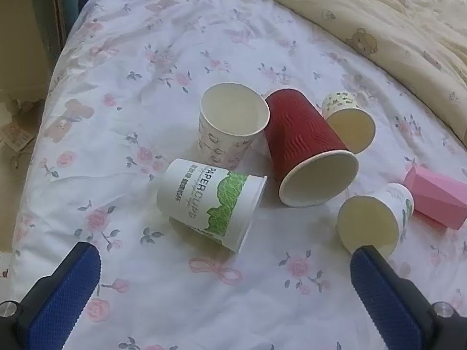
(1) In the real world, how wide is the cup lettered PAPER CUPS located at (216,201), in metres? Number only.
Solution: 0.056
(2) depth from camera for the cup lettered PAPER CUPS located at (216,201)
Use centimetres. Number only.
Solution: 23.2
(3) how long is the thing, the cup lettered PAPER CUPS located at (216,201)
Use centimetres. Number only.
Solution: 8.3
